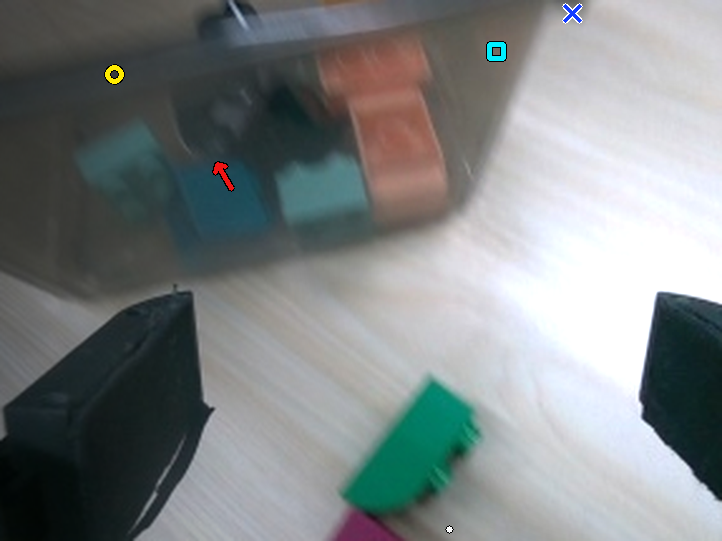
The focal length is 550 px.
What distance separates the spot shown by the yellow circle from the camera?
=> 11.3cm, roughly.
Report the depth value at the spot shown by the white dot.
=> Depth: 18.8cm.
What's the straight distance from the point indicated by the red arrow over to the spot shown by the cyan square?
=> Looks like 8.6cm.
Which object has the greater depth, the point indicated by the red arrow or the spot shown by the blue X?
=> the spot shown by the blue X
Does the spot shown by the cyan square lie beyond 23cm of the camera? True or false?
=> False
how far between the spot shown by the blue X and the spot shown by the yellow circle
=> I'd say 25.5cm.
